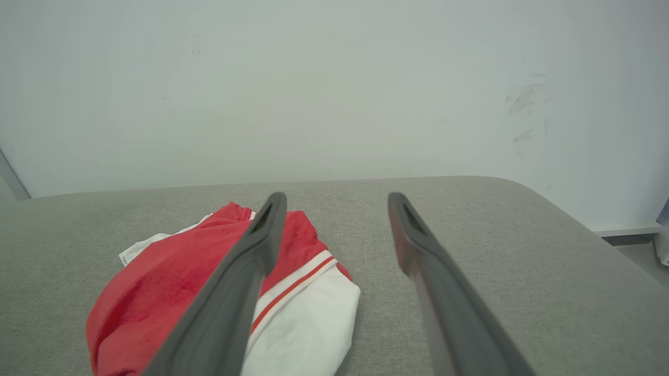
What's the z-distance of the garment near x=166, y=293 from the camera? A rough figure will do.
Its depth is about 19cm.
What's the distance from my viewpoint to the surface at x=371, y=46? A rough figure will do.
Somewhere near 55cm.
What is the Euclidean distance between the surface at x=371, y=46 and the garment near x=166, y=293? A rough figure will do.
approx 56cm
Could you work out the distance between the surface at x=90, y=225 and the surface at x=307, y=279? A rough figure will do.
I get 39cm.
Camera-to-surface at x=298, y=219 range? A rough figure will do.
Its depth is about 27cm.
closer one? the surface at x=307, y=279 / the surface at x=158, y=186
That's the surface at x=307, y=279.
